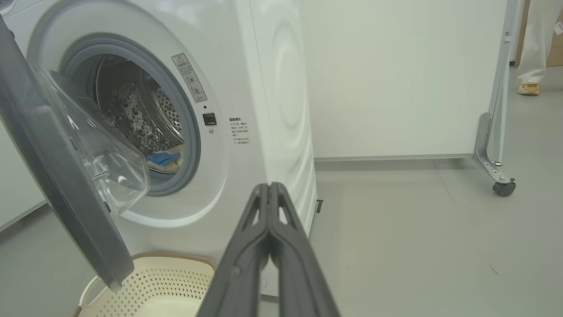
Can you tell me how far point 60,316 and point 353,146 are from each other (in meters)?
1.079

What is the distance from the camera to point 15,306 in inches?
26.94

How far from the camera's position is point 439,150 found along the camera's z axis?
100.5 cm

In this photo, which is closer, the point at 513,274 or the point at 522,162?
the point at 513,274

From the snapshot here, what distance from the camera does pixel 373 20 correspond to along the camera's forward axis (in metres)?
0.853

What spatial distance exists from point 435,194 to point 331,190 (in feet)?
1.148

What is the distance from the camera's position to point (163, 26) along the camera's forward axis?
0.370 meters

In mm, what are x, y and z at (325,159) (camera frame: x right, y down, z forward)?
(185, 3, 1111)

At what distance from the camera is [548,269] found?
0.592 m

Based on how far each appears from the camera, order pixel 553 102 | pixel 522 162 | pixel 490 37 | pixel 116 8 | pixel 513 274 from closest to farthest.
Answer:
pixel 116 8
pixel 513 274
pixel 490 37
pixel 522 162
pixel 553 102

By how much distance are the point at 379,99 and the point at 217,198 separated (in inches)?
28.80

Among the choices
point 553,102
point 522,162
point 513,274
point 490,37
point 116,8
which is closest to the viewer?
point 116,8

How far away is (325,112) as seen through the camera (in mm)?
1020

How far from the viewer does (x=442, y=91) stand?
91.2 cm

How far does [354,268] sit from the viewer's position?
26.63 inches

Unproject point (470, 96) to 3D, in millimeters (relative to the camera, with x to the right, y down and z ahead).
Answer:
(648, -214, 903)

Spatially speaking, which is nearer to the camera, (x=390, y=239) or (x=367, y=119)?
(x=390, y=239)

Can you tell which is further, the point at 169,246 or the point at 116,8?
the point at 169,246

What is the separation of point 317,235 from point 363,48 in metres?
0.644

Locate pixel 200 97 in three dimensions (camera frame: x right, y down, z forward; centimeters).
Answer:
(-13.2, -10.0, 41.9)

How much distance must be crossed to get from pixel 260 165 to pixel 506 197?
868mm

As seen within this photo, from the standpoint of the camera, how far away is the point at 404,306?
1.860 ft

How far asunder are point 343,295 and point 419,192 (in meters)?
0.511
